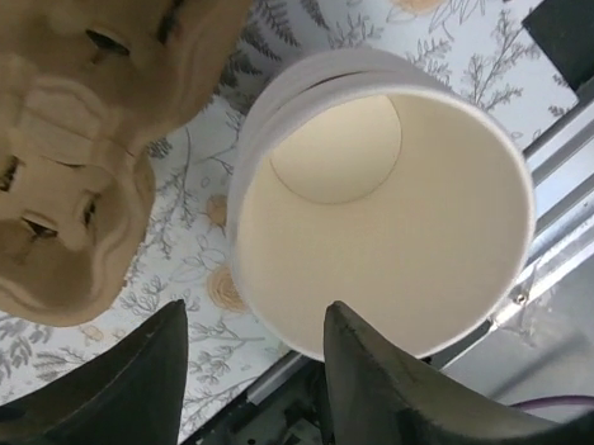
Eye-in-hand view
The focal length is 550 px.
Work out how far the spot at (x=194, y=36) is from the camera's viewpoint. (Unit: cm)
about 22.7 cm
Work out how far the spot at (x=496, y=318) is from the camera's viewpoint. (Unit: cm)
about 39.8 cm
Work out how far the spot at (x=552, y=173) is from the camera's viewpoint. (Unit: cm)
about 35.6 cm
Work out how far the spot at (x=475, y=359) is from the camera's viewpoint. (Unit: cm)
about 41.5 cm
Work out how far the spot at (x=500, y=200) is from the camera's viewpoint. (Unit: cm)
about 19.1 cm
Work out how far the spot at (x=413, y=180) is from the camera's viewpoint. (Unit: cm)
about 26.1 cm
